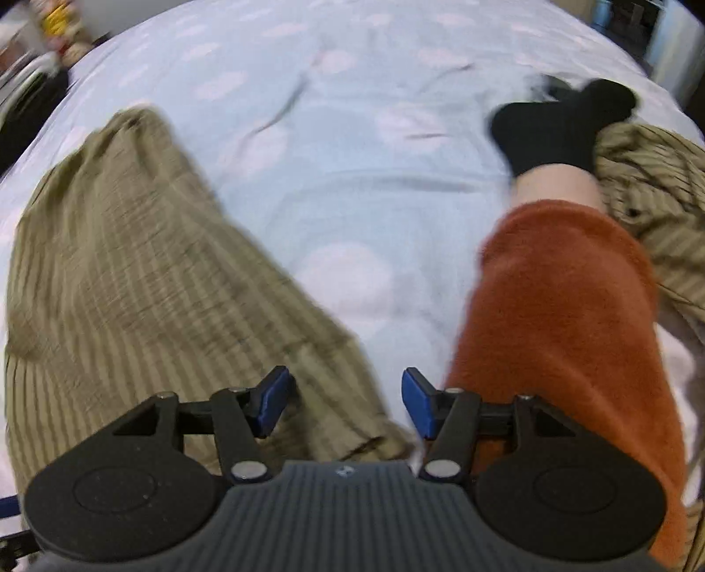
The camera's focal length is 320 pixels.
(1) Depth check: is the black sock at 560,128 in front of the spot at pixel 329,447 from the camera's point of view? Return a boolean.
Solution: False
